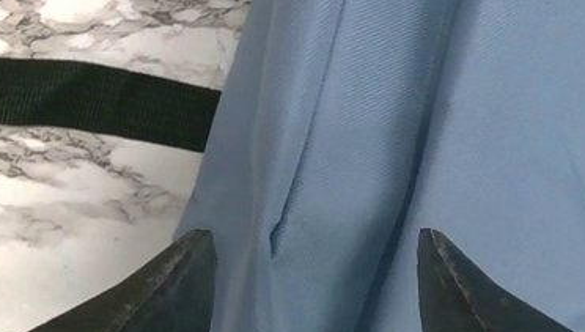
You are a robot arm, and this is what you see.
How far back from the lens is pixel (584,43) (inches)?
8.9 inches

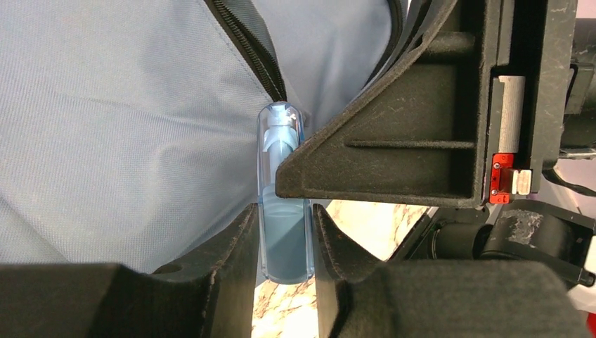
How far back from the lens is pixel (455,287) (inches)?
1.3 inches

